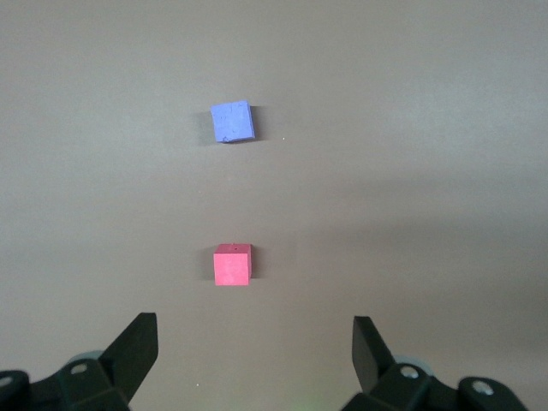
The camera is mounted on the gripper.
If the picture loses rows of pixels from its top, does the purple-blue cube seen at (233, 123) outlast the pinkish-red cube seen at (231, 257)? no
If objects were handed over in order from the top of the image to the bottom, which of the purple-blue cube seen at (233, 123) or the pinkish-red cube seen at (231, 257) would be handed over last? the pinkish-red cube
